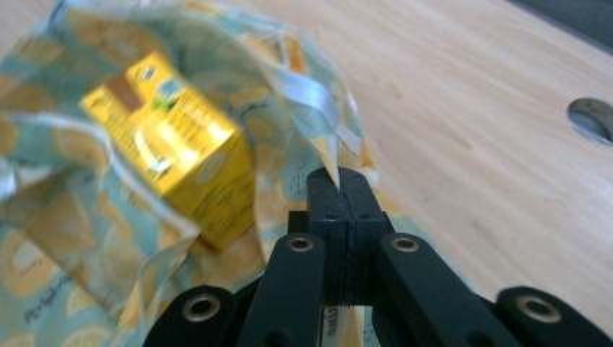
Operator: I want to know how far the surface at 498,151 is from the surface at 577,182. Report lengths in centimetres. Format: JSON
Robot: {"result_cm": 6.1}
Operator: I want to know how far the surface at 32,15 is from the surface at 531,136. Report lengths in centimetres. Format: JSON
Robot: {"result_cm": 47.6}
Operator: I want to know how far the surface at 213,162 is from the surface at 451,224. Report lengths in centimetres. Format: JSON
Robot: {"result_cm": 17.5}
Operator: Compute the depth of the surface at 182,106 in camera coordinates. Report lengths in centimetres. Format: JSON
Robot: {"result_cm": 13.1}
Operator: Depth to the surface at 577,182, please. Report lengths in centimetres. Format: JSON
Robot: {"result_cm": 24.1}
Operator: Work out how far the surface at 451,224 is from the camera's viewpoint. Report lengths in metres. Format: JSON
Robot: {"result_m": 0.223}
